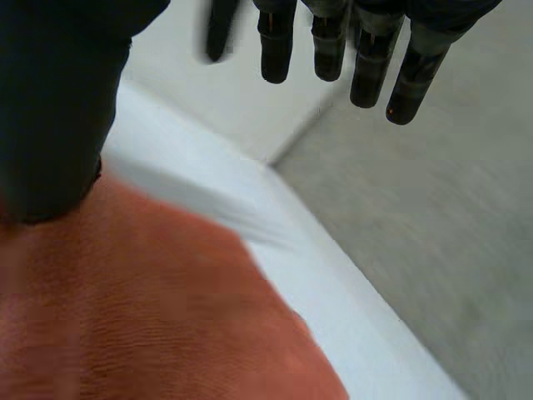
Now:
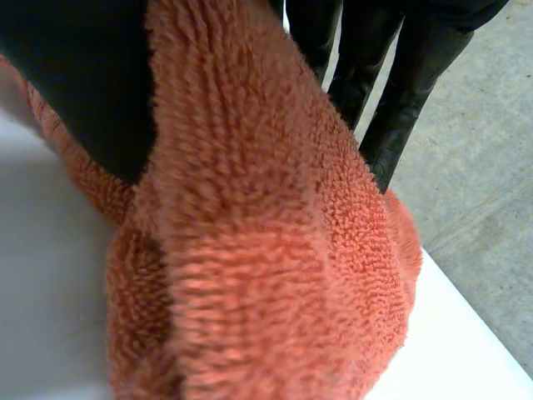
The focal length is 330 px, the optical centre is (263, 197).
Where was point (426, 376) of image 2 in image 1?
out of view
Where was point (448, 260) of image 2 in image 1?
[440, 355]
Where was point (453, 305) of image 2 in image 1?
out of view
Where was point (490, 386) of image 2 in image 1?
out of view
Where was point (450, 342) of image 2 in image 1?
out of view
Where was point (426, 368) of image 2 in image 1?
out of view
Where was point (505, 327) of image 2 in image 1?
out of view
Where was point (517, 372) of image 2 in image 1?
out of view
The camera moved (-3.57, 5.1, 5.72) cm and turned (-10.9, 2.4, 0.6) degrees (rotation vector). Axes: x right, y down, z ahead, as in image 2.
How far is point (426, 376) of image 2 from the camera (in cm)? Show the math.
Match in image 1: out of view, so can't triangulate
Estimated depth ≈ 20.4 cm
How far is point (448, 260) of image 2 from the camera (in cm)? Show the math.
Match in image 1: (440, 355)
Lens distortion: small
Without the rotation = (440, 355) rotated by (10.9, -2.4, -0.6) degrees = (413, 280)
Parallax in x = 413 - 448 = -35 px
Pixels from centre = 413 - 263 = 150 px
Depth = (focal length * move right - pixels from centre * move ahead) / parallax = (330 * (-3.57) - 150 * 5.72) / (-35) = (-1178.1 - 858) / (-35) = -2036.1 / (-35) = 58.2 cm
